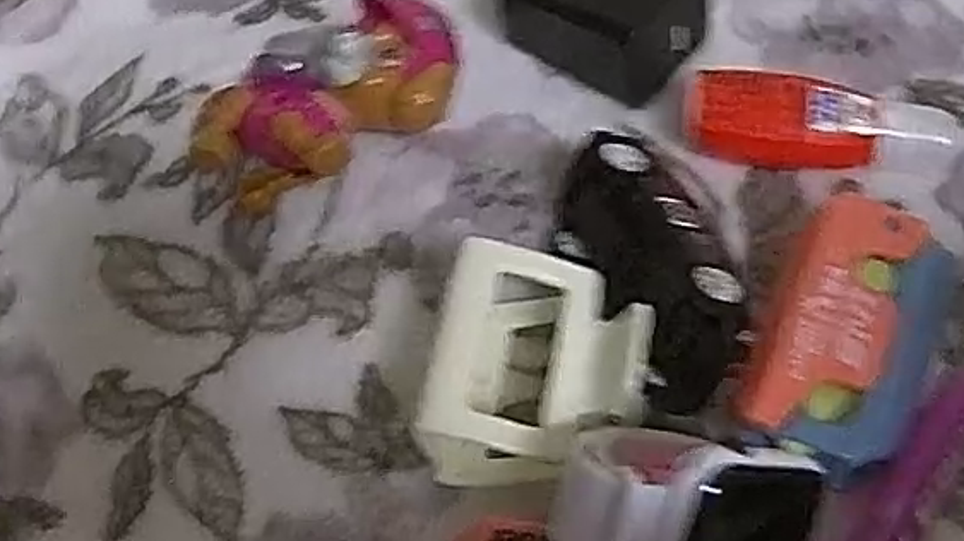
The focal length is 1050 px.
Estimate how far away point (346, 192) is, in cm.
29.5
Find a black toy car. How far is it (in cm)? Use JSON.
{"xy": [653, 269], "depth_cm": 24.2}
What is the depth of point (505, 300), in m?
0.24
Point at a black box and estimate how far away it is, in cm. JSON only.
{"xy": [610, 9], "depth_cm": 28.2}
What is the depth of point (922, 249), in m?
0.25
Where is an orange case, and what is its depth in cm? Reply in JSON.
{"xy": [833, 312], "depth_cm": 23.9}
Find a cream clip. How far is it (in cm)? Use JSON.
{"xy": [516, 363], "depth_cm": 23.8}
